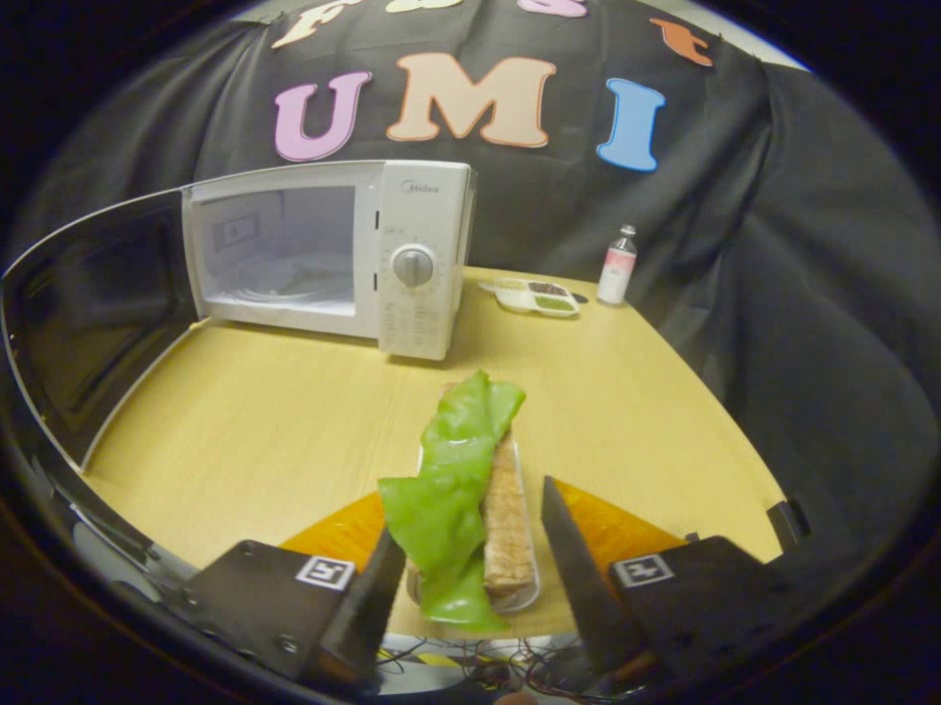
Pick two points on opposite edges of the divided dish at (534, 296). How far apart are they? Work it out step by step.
True size ≈ 18.2 cm
Edges: (490, 291), (579, 304)
Size in pixels = sqrt((579 - 490)^2 + (304 - 291)^2) = 90 px
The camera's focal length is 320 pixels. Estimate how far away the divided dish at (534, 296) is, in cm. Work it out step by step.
Distance from the camera = focal length * true size / size in pixels = 320 * 18.2 / 90 = 64.7 cm
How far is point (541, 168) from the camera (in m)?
0.626
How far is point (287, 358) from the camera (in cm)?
37.2
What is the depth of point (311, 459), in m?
0.249
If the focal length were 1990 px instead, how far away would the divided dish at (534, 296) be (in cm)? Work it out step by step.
Distance from the camera = focal length * true size / size in pixels = 1990 * 18.2 / 90 = 402.4 cm
